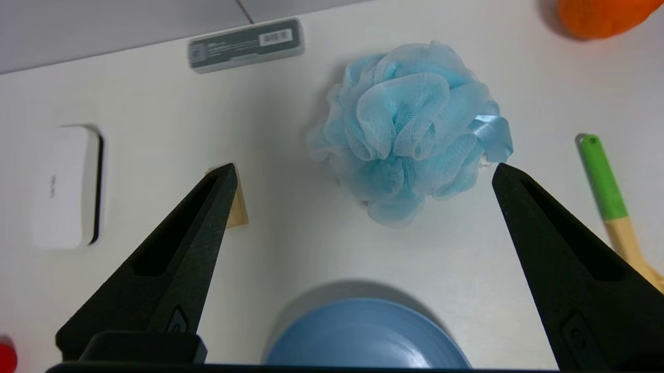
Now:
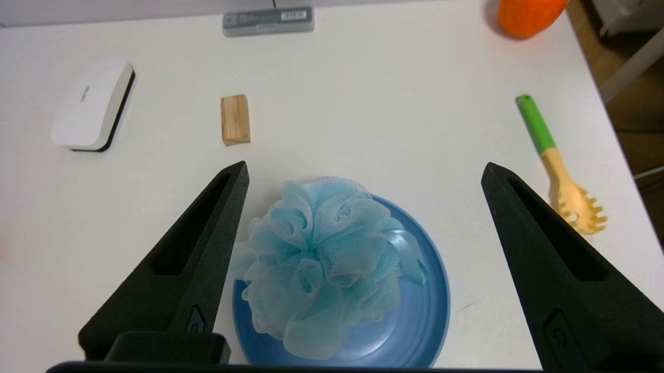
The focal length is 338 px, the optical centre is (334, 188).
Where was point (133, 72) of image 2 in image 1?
[99, 138]
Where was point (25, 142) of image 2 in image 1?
[12, 235]
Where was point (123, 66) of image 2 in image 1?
[86, 138]
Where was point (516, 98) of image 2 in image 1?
[577, 137]
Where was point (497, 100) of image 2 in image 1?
[550, 140]
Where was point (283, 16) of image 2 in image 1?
[262, 41]
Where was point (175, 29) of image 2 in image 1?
[135, 68]
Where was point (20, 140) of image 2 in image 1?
[6, 234]
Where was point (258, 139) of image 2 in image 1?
[256, 217]
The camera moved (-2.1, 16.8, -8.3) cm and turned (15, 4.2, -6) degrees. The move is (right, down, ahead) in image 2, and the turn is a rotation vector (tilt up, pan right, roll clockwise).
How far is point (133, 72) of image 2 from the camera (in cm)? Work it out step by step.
In image 1: (99, 138)
Lens distortion: small
With the camera's turn undone = (99, 138) rotated by (-15, -4.2, 6) degrees = (66, 200)
Parallax in y = 200 - 72 = 128 px
Pixels from centre = 200 - 188 = 12 px
Depth = (focal length · move down - pixels from centre · move ahead) / parallax = (338 · 16.8 - 12 · (-8.3)) / 128 = (5678.4 - (-99.6)) / 128 = 5778 / 128 = 45.1 cm
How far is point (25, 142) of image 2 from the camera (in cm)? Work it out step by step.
In image 1: (12, 235)
Lens distortion: small
With the camera's turn undone = (12, 235) rotated by (-15, -4.2, 6) degrees = (-71, 297)
Parallax in y = 297 - 142 = 155 px
Pixels from centre = 297 - 188 = 109 px
Depth = (focal length · move down - pixels from centre · move ahead) / parallax = (338 · 16.8 - 109 · (-8.3)) / 155 = (5678.4 - (-904.7)) / 155 = 6583.1 / 155 = 42.5 cm
